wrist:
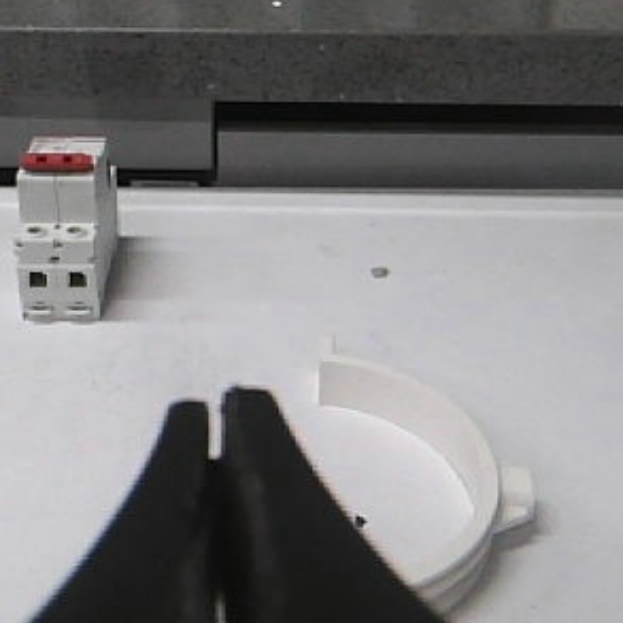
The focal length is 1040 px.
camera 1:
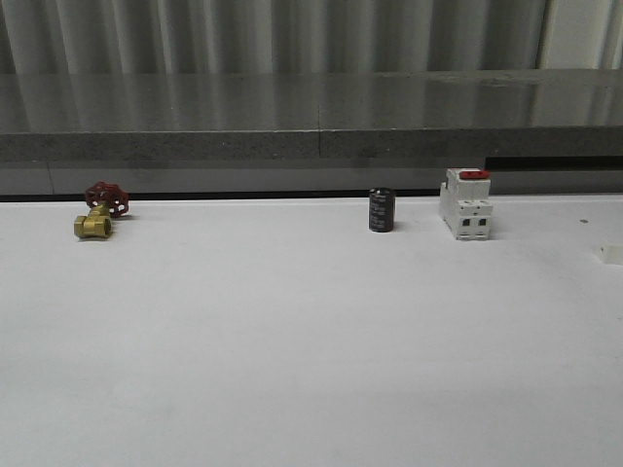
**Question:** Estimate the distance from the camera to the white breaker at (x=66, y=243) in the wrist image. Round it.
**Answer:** 0.46 m

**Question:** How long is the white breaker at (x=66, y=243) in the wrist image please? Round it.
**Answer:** 0.08 m

